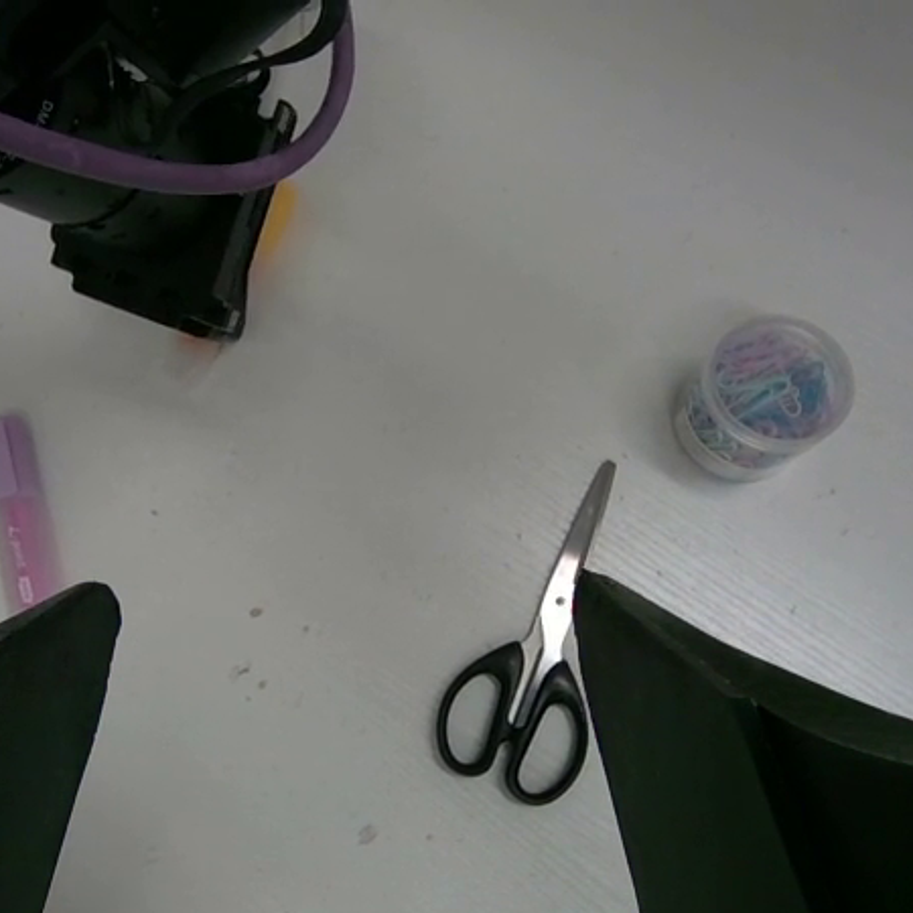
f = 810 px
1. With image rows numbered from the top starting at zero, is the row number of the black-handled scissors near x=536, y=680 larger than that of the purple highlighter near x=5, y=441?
yes
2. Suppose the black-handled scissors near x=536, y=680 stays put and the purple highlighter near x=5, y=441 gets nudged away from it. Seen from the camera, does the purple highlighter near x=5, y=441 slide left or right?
left
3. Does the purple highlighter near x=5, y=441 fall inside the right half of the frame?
no
